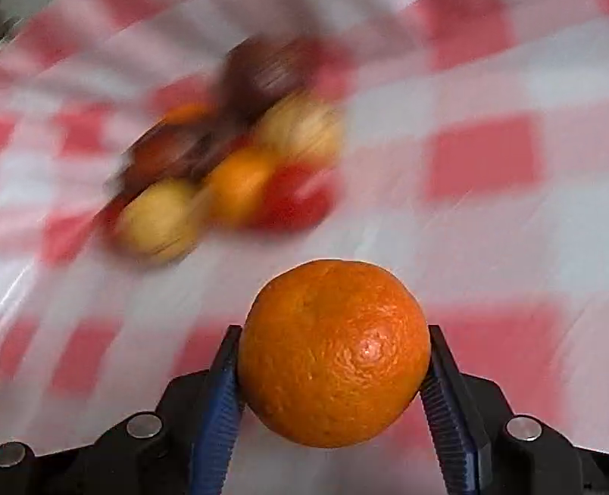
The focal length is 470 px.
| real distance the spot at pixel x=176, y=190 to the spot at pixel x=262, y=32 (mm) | 124 |
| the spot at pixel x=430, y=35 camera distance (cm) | 27 |
